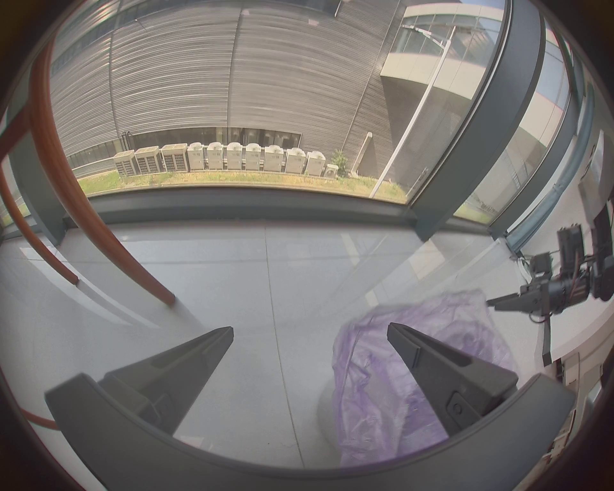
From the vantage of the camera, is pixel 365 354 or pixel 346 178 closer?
pixel 365 354

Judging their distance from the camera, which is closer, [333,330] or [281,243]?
[333,330]

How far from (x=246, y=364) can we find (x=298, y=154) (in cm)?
65.0

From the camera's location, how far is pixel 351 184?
2.079 feet

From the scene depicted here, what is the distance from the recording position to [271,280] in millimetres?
373

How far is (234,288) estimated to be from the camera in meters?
0.339

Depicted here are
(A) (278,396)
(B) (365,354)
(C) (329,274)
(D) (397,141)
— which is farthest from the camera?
(D) (397,141)

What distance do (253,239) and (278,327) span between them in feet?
0.760

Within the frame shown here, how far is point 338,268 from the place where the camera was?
439mm

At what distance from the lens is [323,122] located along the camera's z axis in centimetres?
53.6

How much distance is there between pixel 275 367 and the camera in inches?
10.50

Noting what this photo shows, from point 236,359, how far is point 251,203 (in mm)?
392

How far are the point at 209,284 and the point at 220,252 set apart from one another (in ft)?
0.292

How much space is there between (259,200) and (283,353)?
399 mm

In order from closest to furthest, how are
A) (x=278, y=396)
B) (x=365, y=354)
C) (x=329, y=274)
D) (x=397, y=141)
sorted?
(x=278, y=396) → (x=365, y=354) → (x=329, y=274) → (x=397, y=141)

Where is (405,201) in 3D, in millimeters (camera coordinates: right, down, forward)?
(455, -210, 686)

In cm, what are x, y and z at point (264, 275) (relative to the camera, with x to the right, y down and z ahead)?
(-9.8, 6.7, 37.6)

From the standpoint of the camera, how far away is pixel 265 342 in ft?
0.954

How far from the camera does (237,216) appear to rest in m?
0.456

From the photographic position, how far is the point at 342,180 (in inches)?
24.72

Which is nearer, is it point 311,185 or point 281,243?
point 281,243

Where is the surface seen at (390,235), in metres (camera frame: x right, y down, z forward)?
(0.317, -0.042, 0.587)

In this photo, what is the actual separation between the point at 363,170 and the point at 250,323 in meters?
0.672
